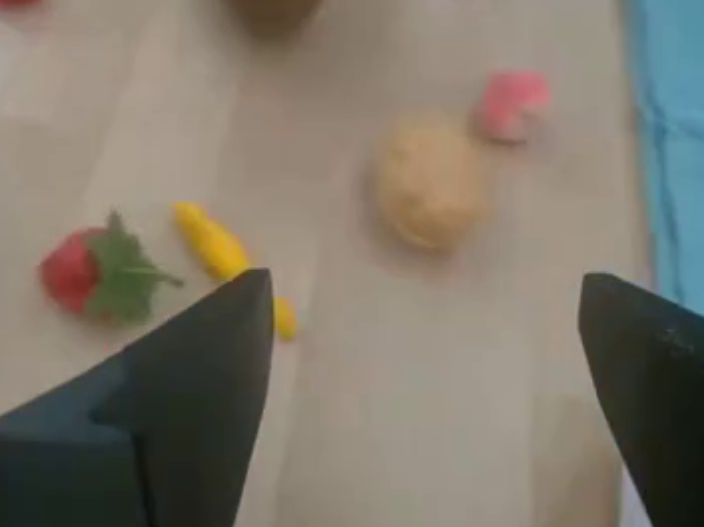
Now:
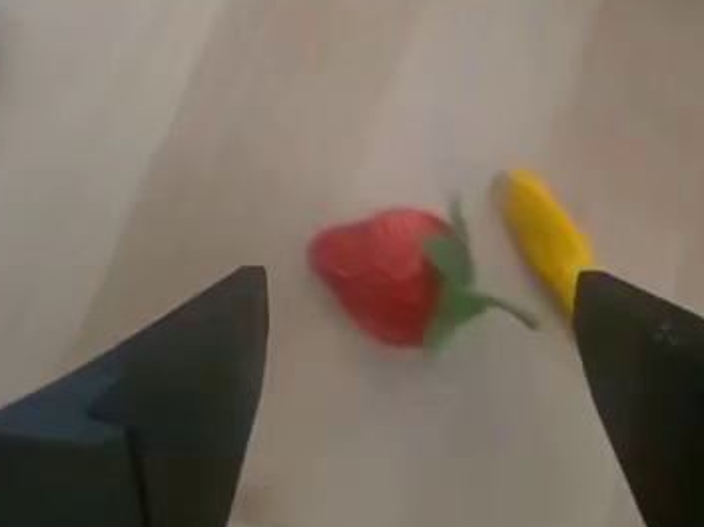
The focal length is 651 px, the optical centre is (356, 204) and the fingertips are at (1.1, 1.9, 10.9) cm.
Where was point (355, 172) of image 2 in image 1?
[70, 220]
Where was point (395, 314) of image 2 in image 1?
[75, 291]
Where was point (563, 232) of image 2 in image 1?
[210, 231]
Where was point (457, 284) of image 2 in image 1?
[114, 264]
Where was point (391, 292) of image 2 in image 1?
[72, 278]
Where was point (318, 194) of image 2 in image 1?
[43, 238]
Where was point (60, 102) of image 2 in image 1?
out of view
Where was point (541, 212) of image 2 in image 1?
[195, 223]
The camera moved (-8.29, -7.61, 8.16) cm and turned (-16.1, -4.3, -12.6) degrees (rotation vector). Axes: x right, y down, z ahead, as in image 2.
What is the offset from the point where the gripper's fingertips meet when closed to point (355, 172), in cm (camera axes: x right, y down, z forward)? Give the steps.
In image 1: (70, 220)
Lens distortion: small
With the camera's turn undone = (70, 220) rotated by (16.1, 4.3, 12.6) degrees = (139, -23)
Disparity in x = 139 − 355 = -216 px
Pixels from centre = 139 − 356 = -217 px
Depth = (focal length × move right − pixels from centre × move ahead) / disparity = (651 × (-8.29) − (-217) × 8.16) / (-216) = (-5396.79 − (-1770.72)) / (-216) = -3626.07 / (-216) = 16.8 cm
Right of the camera = (x − centre x) × depth / focal length = (355 − 356) × 16.8 / 651 = 0.0 cm
Down from the camera = (y − centre y) × depth / focal length = (172 − 204) × 16.8 / 651 = -0.8 cm
From the fingertips = (right, down, depth) − fingertips = (0.0, -0.8, 16.8) − (1.1, 1.9, 10.9) = (-1.1, -2.7, 5.9) cm
Between the fingers? no
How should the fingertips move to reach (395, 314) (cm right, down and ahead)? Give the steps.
In image 1: (75, 291)
Lens distortion: small
With the camera's turn undone = (75, 291) rotated by (16.1, 4.3, 12.6) degrees = (136, 51)
Disparity in y = 51 − 314 = -263 px
Pixels from centre = 51 − 204 = -153 px
Depth = (focal length × move down − pixels from centre × move ahead) / disparity = (651 × (-7.61) − (-153) × 8.16) / (-263) = (-4954.11 − (-1248.48)) / (-263) = -3705.63 / (-263) = 14.1 cm
Right of the camera = (x − centre x) × depth / focal length = (395 − 356) × 14.1 / 651 = 0.8 cm
Down from the camera = (y − centre y) × depth / focal length = (314 − 204) × 14.1 / 651 = 2.4 cm
From the fingertips = (right, down, depth) − fingertips = (0.8, 2.4, 14.1) − (1.1, 1.9, 10.9) = (-0.3, 0.5, 3.2) cm
Between the fingers? no
